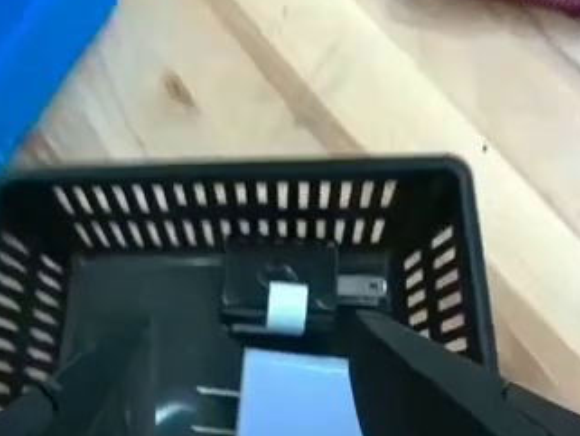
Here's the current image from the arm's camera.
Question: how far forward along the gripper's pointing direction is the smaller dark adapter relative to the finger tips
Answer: Something like 0.078 m.

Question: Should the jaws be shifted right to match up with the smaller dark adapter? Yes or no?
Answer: yes

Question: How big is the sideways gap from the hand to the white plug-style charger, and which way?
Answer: Maybe 0.015 m to the right.

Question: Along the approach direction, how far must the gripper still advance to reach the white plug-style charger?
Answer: I'd say 0.056 m.

